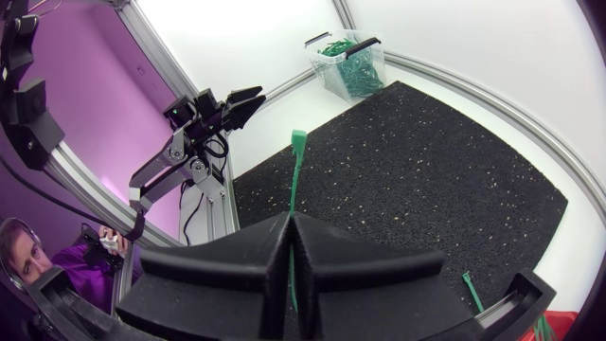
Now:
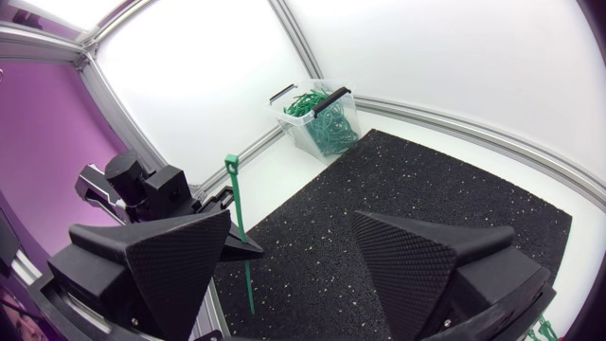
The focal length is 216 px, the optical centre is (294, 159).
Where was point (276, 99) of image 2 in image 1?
[310, 44]
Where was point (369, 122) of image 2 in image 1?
[395, 75]
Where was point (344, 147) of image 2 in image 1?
[369, 92]
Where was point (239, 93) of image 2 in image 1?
[275, 35]
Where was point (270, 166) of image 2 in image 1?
[299, 103]
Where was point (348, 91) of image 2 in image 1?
[379, 41]
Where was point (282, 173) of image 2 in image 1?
[310, 109]
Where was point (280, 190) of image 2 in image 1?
[307, 123]
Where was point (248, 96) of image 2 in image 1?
[284, 38]
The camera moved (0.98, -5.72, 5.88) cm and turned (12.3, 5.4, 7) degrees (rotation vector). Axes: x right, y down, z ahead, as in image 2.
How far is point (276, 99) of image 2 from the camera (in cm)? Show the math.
Same point in image 1: (310, 44)
Lens distortion: too large to triangulate
Depth ~ 71.3 cm
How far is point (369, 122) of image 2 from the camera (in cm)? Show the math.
Same point in image 1: (395, 75)
Lens distortion: too large to triangulate
Depth ~ 65.6 cm
